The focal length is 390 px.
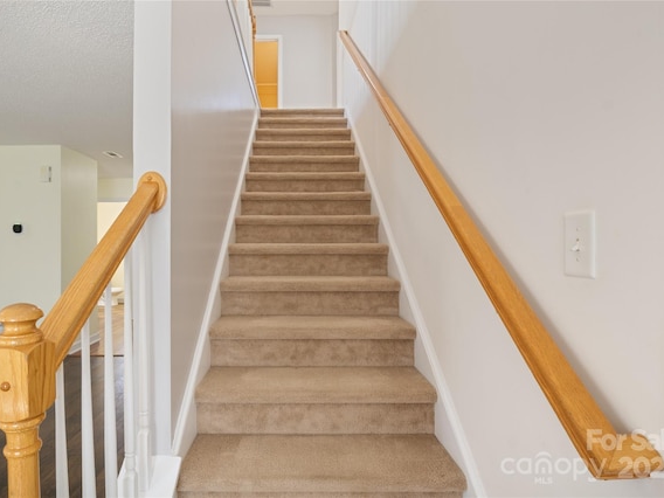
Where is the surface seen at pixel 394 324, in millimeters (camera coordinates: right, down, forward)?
(284, 342, 1774)

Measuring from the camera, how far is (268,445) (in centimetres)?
140

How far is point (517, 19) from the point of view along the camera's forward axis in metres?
0.94

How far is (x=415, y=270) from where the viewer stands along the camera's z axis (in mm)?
1777

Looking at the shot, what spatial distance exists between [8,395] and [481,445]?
3.78 feet

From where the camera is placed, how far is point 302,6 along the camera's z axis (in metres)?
5.78

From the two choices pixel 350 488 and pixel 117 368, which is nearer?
pixel 350 488

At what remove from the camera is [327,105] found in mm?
6094

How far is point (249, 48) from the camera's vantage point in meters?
3.39

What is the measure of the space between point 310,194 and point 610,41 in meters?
2.07

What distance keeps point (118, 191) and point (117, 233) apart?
6.29 meters

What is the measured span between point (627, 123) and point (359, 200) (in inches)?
81.4

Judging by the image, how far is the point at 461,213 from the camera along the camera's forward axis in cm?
110

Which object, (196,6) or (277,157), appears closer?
(196,6)

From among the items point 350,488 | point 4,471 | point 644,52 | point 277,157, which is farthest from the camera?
point 277,157

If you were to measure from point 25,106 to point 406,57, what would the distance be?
10.1ft

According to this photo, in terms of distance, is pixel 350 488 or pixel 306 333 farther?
pixel 306 333

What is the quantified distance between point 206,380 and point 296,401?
1.24 ft

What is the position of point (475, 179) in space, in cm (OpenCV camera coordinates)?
(43, -21, 118)

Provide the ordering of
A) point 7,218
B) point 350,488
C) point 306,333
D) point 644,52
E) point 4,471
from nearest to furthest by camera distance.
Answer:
point 644,52 → point 350,488 → point 306,333 → point 4,471 → point 7,218

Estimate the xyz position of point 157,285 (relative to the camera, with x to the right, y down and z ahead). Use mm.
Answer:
(-558, 118, 1252)

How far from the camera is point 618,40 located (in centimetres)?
66

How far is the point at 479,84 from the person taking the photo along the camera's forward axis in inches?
45.0
